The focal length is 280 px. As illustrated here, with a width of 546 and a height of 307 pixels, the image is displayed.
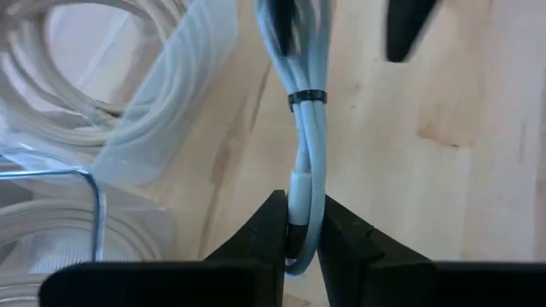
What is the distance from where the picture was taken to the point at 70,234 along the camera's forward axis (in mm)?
198

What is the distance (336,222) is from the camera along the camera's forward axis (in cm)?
7.9

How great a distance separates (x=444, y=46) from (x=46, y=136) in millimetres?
322

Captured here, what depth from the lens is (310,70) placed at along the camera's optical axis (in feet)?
0.300

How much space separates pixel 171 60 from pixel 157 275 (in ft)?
0.685

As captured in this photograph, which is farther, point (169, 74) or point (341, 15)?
point (341, 15)

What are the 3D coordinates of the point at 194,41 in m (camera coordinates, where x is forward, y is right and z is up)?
(0.231, -0.068, 0.097)

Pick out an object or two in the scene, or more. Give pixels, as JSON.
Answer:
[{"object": "bundled white USB cable", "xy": [308, 146]}]

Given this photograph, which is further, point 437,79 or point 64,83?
point 437,79

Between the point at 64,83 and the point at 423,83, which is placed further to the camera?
the point at 423,83

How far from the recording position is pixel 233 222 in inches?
8.73

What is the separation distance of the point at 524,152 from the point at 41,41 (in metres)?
0.378

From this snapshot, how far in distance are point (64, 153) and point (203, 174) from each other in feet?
0.323

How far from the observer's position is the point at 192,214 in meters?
0.226

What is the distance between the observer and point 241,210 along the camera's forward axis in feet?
0.733

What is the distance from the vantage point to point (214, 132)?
24.1 centimetres

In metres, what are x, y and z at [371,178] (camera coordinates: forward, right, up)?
(0.220, 0.077, -0.018)

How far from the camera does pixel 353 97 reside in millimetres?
237
